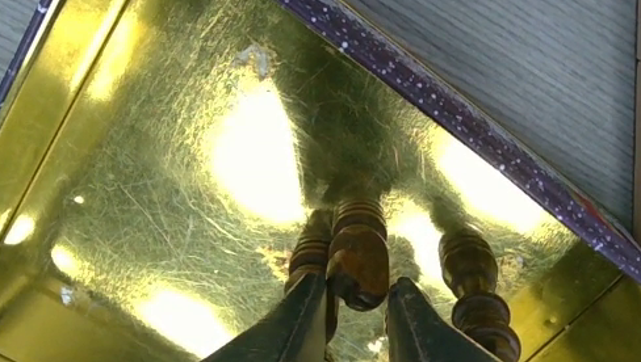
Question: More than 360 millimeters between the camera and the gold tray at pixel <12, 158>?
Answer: nope

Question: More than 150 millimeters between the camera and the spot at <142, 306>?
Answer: yep

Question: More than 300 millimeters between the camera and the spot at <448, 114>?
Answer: nope

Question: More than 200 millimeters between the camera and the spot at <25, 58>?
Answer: nope

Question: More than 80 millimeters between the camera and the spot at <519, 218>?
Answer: yep

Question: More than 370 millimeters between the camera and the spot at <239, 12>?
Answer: nope

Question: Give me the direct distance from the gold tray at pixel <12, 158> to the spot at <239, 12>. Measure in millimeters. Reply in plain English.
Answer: My estimate is 76 millimeters.

